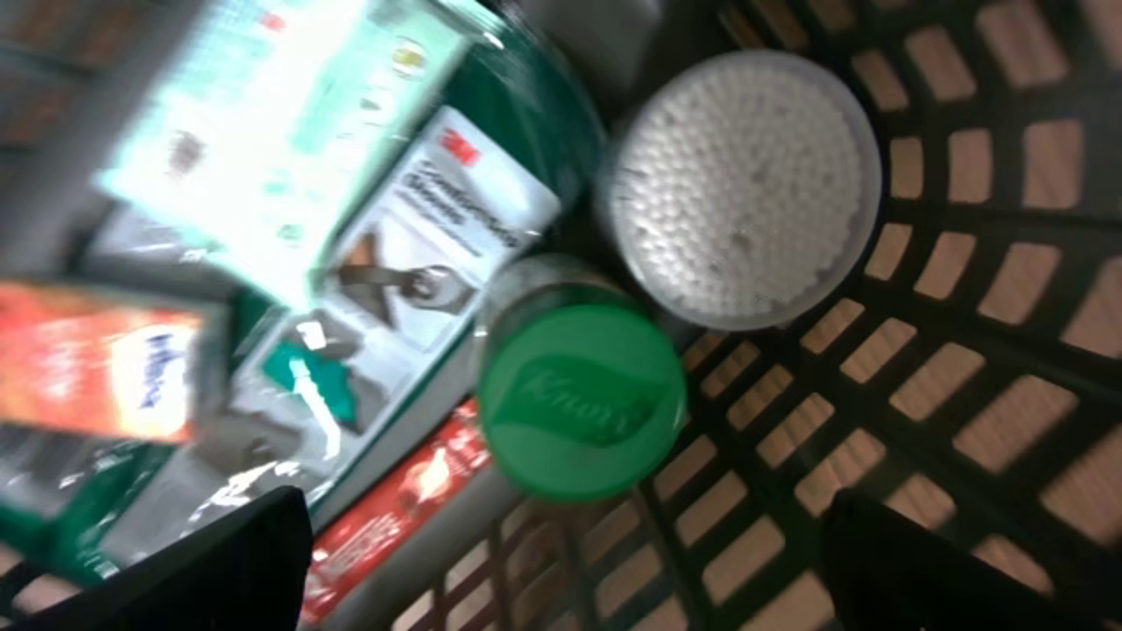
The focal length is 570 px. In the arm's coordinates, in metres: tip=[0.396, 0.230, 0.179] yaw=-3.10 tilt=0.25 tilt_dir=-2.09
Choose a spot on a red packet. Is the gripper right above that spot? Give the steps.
Red packet: pixel (395, 509)
Where the gripper would land: (528, 372)
Error right in the image ≈ -0.056 m
Error up in the image ≈ -0.092 m
Image right, in the arm's axes = (cos(yaw), sin(yaw)) = (cos(-3.10), sin(-3.10)) = (-0.999, -0.042)
Image up, in the arm's axes = (-sin(yaw), cos(yaw)) = (0.042, -0.999)
Move = error right × image right + error up × image up = -0.056 × (-0.999, -0.042) + (-0.092) × (0.042, -0.999) = (0.052, 0.094) m
New position = tip + move = (0.396, 0.230) + (0.052, 0.094) = (0.448, 0.324) m
Distance to move = √(0.052² + 0.094²) = 0.107 m
Lined up (within 0.02 m)? 0.107 ≥ 0.02, so no
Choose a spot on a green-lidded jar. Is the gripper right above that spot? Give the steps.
Green-lidded jar: pixel (581, 402)
Where the gripper would land: (528, 372)
Error right in the image ≈ 0.016 m
Error up in the image ≈ -0.011 m
Image right, in the arm's axes = (cos(yaw), sin(yaw)) = (cos(-3.10), sin(-3.10)) = (-0.999, -0.042)
Image up, in the arm's axes = (-sin(yaw), cos(yaw)) = (0.042, -0.999)
Move = error right × image right + error up × image up = 0.016 × (-0.999, -0.042) + (-0.011) × (0.042, -0.999) = (-0.016, 0.010) m
New position = tip + move = (0.396, 0.230) + (-0.016, 0.010) = (0.380, 0.240) m
Distance to move = √((-0.016)² + 0.010²) = 0.019 m
Lined up (within 0.02 m)? 0.019 < 0.02, so yes
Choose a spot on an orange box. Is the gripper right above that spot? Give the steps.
Orange box: pixel (106, 358)
Where the gripper would land: (528, 372)
Error right in the image ≈ -0.143 m
Error up in the image ≈ -0.007 m (as if seen from straight overhead; perspective puts the point's pixel above the landing spot)
Image right, in the arm's axes = (cos(yaw), sin(yaw)) = (cos(-3.10), sin(-3.10)) = (-0.999, -0.042)
Image up, in the arm's axes = (-sin(yaw), cos(yaw)) = (0.042, -0.999)
Move = error right × image right + error up × image up = -0.143 × (-0.999, -0.042) + (-0.007) × (0.042, -0.999) = (0.143, 0.013) m
New position = tip + move = (0.396, 0.230) + (0.143, 0.013) = (0.539, 0.243) m
Distance to move = √(0.143² + 0.013²) = 0.144 m
Lined up (within 0.02 m)? 0.144 ≥ 0.02, so no
